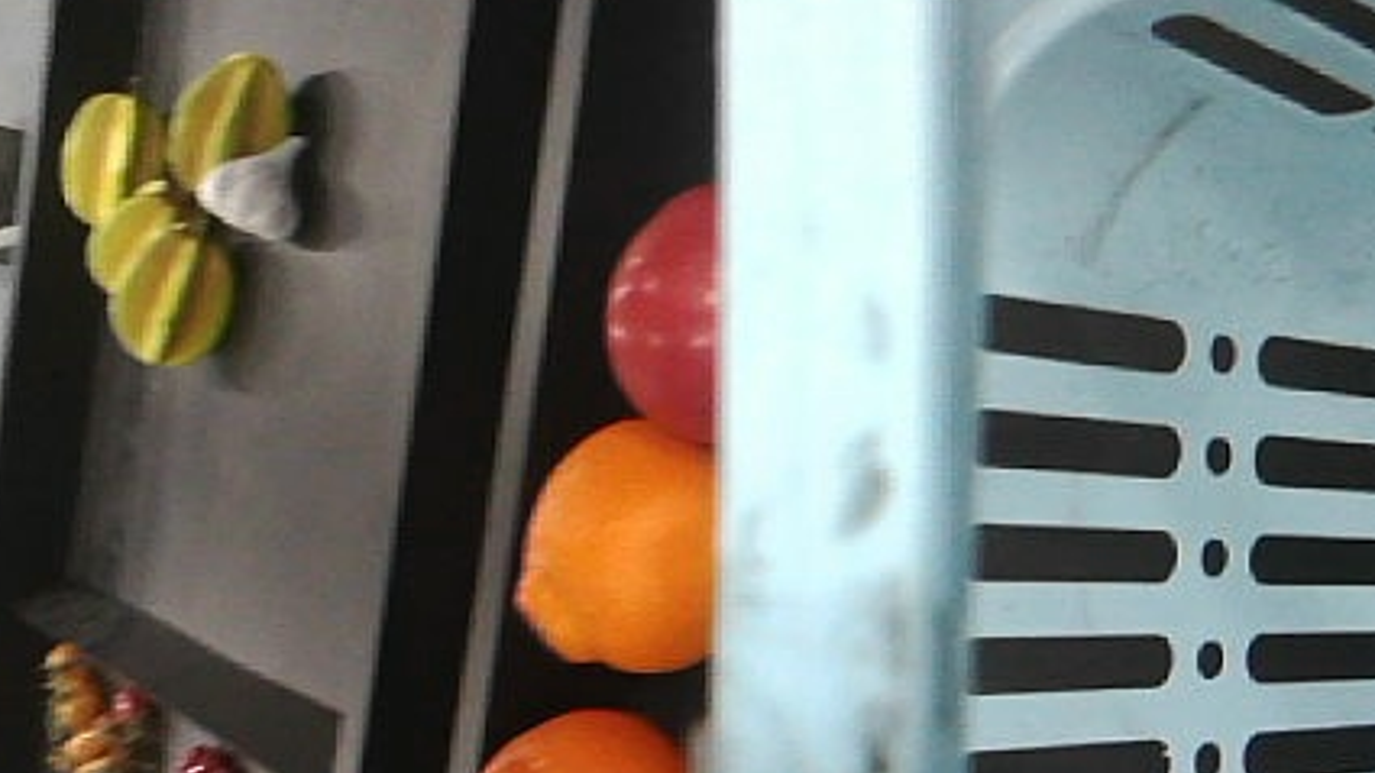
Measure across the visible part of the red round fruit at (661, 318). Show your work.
Actual span ≈ 7.5 cm
Edge pixels: (661, 208), (661, 425)
Apparent span = 425 - 208 = 217 px
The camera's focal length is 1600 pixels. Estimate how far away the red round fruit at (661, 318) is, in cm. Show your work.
Depth = focal length * actual span / apparent span = 1600 * 7.5 / 217 = 55.3 cm
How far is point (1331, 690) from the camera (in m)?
0.29
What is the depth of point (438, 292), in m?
0.72
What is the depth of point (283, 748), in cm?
88.8
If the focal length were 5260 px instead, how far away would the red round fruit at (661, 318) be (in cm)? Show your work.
Depth = focal length * actual span / apparent span = 5260 * 7.5 / 217 = 181.8 cm
